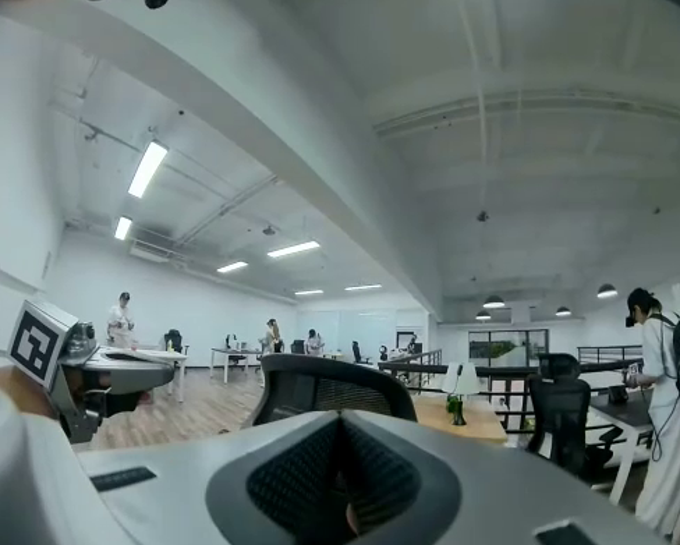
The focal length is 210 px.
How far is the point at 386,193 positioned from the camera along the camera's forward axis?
221.4 cm

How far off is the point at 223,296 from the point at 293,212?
159.02 inches

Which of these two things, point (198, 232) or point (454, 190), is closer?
point (454, 190)

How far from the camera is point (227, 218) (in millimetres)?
3914

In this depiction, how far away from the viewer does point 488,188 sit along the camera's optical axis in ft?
8.706

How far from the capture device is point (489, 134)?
6.163ft

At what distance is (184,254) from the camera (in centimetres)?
490.4

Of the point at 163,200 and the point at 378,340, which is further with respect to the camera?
the point at 378,340

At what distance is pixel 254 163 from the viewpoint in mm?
2507

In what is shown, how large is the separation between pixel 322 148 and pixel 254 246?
14.311 ft

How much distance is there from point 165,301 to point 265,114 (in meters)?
5.914

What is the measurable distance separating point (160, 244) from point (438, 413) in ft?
20.285

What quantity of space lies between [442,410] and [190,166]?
384.6 centimetres

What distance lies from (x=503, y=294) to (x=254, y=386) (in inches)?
281.90

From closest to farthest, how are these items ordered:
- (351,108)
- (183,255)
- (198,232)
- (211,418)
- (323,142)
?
1. (323,142)
2. (351,108)
3. (211,418)
4. (198,232)
5. (183,255)

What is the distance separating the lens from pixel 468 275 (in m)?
5.325

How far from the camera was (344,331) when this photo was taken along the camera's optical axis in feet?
19.850

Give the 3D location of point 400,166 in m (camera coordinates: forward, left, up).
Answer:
(2.608, -0.780, 1.408)

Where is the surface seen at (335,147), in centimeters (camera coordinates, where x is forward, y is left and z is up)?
(141.4, 3.7, 89.6)

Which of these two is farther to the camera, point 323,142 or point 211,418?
point 211,418

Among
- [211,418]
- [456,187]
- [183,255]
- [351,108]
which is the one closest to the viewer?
[351,108]

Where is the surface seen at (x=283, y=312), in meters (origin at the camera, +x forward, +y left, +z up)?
(7.283, 2.033, -1.420)

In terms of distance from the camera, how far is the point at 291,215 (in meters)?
3.817
